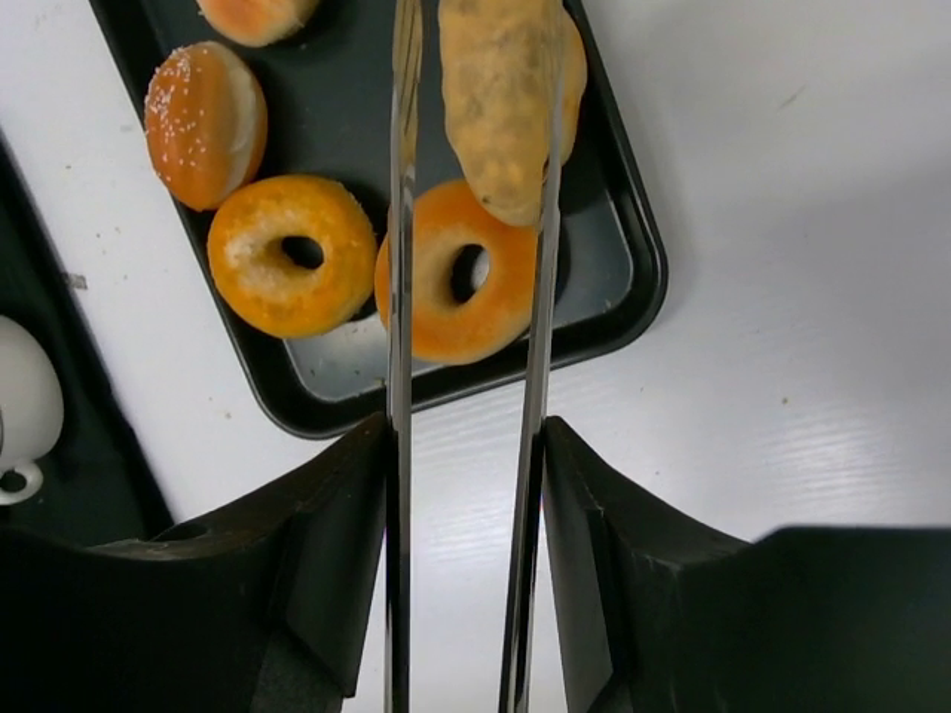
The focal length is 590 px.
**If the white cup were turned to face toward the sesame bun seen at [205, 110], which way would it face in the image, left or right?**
right

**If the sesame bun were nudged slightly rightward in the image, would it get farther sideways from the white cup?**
yes

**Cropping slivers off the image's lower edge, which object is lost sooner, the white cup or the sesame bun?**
the white cup

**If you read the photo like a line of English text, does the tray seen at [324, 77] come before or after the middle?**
before

